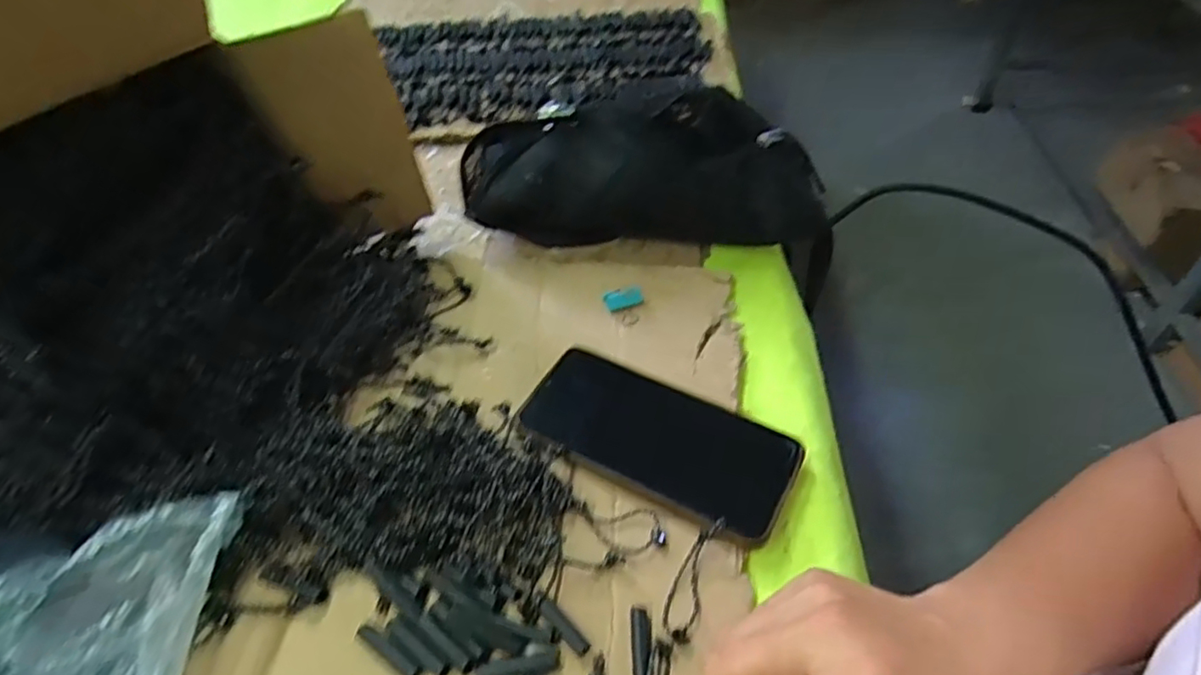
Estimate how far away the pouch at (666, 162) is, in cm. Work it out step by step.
Edges: (461, 164), (812, 164)
Physical size ≈ 27.0 cm
Apparent size = 812 - 461 = 351 px
Focal length ≈ 660 px
Depth = focal length * physical size / apparent size = 660 * 27.0 / 351 = 50.8 cm
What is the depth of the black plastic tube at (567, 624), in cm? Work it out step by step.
Edges: (540, 600), (587, 652)
Physical size ≈ 3.4 cm
Apparent size = sqrt((587 - 540)^2 + (652 - 600)^2) = 70 px
Depth = focal length * physical size / apparent size = 660 * 3.4 / 70 = 32.1 cm
